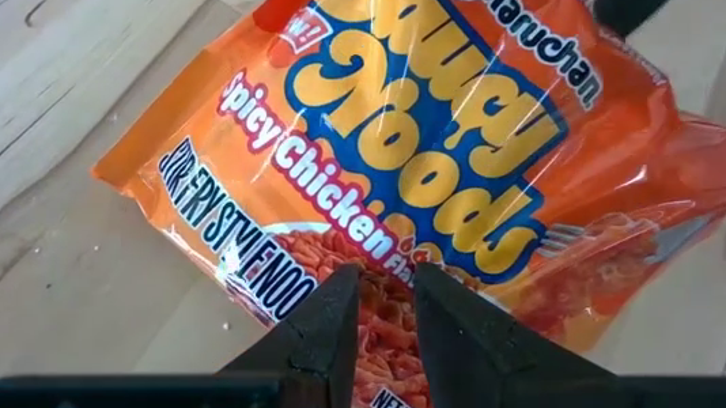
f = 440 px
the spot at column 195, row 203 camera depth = 11.1 centimeters
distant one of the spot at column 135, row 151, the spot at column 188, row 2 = the spot at column 188, row 2
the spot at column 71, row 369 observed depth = 11.1 centimeters
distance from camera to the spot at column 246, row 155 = 10.9 centimeters
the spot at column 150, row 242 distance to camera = 12.3 centimeters
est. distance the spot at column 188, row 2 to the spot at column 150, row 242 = 8.0 centimeters
